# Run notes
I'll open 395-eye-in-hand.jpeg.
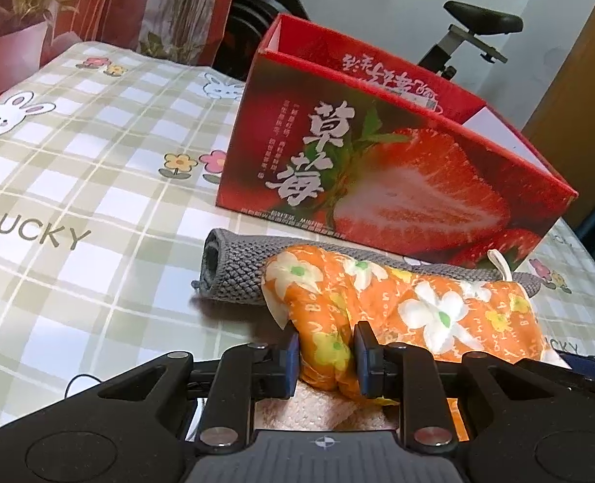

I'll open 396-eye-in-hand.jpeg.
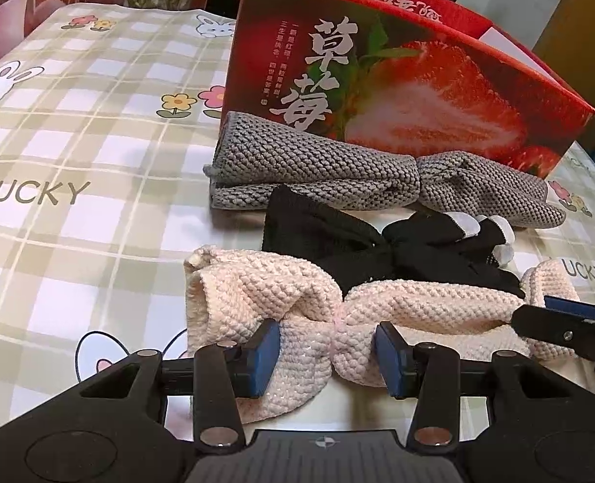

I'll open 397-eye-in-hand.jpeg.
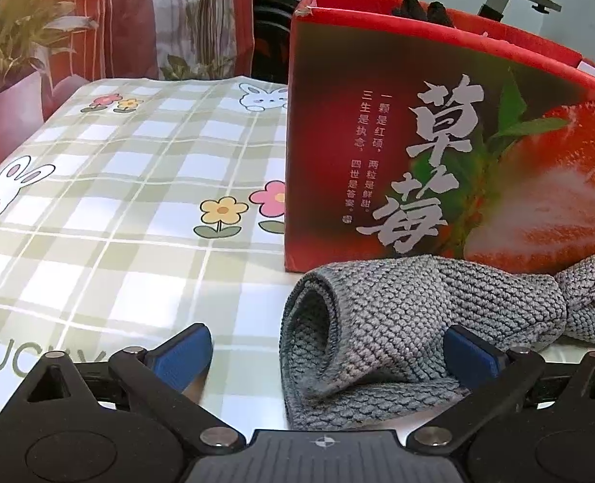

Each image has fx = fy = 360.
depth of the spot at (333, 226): From where the picture was taken, the spot at (333, 226) is about 168 mm away.
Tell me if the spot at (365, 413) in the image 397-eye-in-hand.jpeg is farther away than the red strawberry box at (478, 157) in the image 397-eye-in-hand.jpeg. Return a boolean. false
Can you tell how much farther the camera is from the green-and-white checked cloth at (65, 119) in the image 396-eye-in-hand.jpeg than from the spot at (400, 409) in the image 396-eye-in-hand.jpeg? Behind the spot at (400, 409) in the image 396-eye-in-hand.jpeg, at a greater camera distance, sits the green-and-white checked cloth at (65, 119) in the image 396-eye-in-hand.jpeg, by 74 mm.
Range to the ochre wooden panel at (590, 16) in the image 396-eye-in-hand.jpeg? The depth of the ochre wooden panel at (590, 16) in the image 396-eye-in-hand.jpeg is 497 mm.
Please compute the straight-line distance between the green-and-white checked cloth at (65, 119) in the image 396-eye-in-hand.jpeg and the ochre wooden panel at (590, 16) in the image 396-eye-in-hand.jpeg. The green-and-white checked cloth at (65, 119) in the image 396-eye-in-hand.jpeg and the ochre wooden panel at (590, 16) in the image 396-eye-in-hand.jpeg are 971 mm apart.
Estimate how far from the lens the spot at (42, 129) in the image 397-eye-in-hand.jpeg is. The picture puts the spot at (42, 129) in the image 397-eye-in-hand.jpeg at a depth of 326 mm.
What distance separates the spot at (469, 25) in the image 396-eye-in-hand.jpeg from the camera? The distance between the lens and the spot at (469, 25) in the image 396-eye-in-hand.jpeg is 374 mm.
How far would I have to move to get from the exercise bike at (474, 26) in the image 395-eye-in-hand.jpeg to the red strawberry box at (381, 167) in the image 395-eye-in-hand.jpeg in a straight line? The Euclidean distance from the exercise bike at (474, 26) in the image 395-eye-in-hand.jpeg to the red strawberry box at (381, 167) in the image 395-eye-in-hand.jpeg measures 924 mm.
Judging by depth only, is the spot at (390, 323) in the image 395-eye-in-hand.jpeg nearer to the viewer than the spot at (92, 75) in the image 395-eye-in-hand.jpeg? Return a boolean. true
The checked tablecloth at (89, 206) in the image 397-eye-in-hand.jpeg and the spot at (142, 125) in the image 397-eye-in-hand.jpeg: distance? The distance from the checked tablecloth at (89, 206) in the image 397-eye-in-hand.jpeg to the spot at (142, 125) in the image 397-eye-in-hand.jpeg is 126 mm.
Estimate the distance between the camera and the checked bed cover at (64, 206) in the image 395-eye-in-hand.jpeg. Along the camera's viewing axis, the checked bed cover at (64, 206) in the image 395-eye-in-hand.jpeg is 230 mm out.
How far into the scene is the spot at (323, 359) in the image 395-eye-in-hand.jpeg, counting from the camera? The distance from the camera to the spot at (323, 359) in the image 395-eye-in-hand.jpeg is 135 mm.
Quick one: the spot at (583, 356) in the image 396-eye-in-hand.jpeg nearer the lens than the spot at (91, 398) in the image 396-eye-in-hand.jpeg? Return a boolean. false
